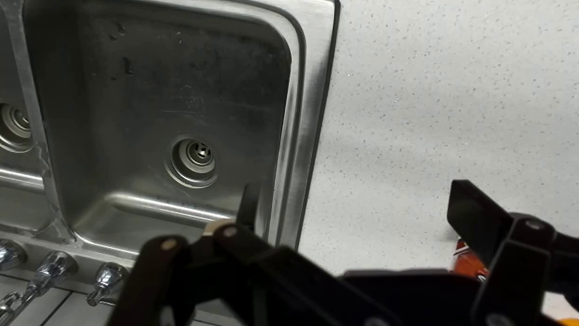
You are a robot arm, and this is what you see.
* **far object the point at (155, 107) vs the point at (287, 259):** The point at (155, 107)
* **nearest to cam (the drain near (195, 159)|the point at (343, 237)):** The point at (343, 237)
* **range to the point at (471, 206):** 0.143 m
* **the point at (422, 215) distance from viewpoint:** 0.489 m
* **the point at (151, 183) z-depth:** 0.698 m
